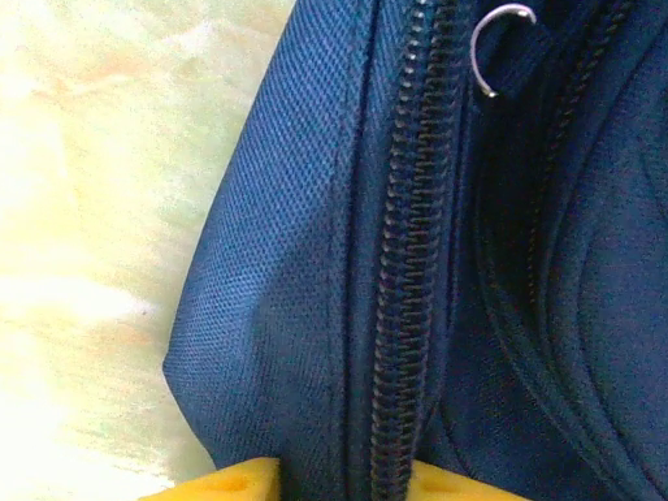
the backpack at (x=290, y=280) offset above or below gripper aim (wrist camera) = 3.8 cm up
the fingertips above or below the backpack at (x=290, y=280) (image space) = below
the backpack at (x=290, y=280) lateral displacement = 0.6 cm to the left
